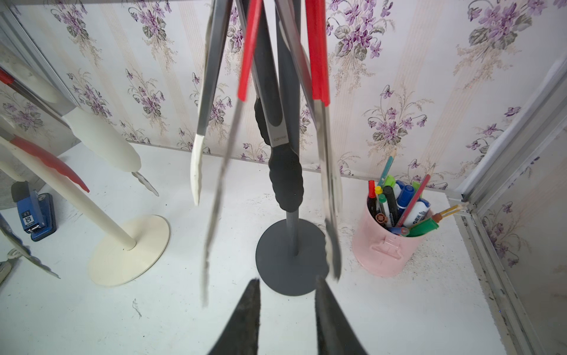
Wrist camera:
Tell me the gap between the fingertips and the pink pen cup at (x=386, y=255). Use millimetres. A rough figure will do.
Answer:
Around 253 mm, I'd say.
